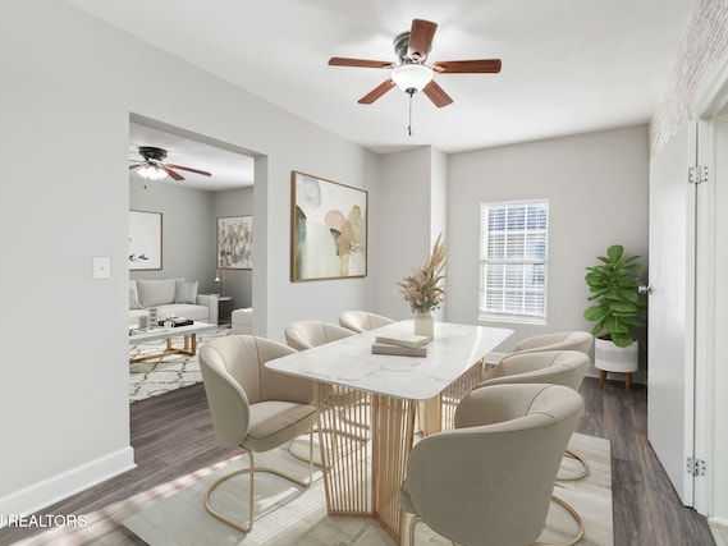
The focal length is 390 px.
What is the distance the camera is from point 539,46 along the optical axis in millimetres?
2499

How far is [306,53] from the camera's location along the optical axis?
2645mm

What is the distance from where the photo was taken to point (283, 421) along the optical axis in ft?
6.39

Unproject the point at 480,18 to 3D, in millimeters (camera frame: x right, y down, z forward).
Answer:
(667, -1452, 2220)

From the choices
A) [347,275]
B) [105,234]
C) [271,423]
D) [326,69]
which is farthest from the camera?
[347,275]

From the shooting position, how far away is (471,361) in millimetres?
1866

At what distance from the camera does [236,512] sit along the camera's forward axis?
1984 mm

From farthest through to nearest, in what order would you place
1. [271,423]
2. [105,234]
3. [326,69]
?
[326,69] > [105,234] > [271,423]

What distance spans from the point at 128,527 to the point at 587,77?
157 inches

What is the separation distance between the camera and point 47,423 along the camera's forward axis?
84.0 inches

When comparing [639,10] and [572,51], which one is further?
[572,51]

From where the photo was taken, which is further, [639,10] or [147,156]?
[147,156]

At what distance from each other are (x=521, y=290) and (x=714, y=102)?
10.3 feet

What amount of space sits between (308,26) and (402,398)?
2.19 m

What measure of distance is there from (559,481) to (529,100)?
2917 millimetres

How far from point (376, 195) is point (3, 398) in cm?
388

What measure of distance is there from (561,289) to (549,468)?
3678 mm

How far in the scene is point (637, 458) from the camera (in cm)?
247

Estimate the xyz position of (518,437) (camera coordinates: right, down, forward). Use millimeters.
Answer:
(439, 466, 1095)

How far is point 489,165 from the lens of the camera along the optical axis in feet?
15.8

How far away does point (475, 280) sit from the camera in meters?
4.94

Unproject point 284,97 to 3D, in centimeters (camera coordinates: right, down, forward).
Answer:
(-66, -148, 336)

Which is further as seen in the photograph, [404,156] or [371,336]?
[404,156]
